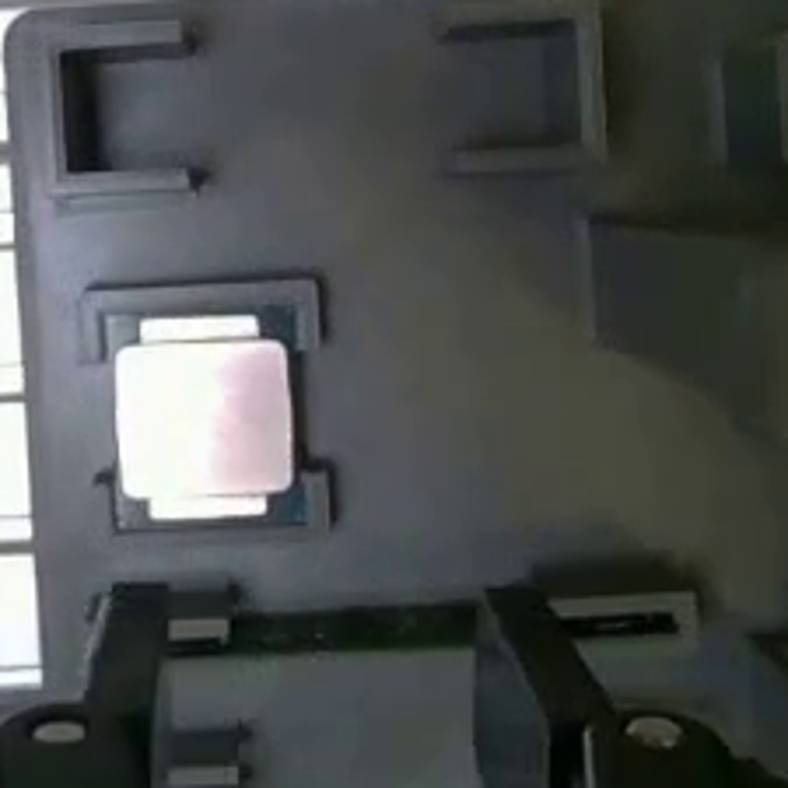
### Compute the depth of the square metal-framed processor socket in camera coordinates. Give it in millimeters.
330 millimetres

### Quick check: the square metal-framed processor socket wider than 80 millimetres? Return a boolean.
False

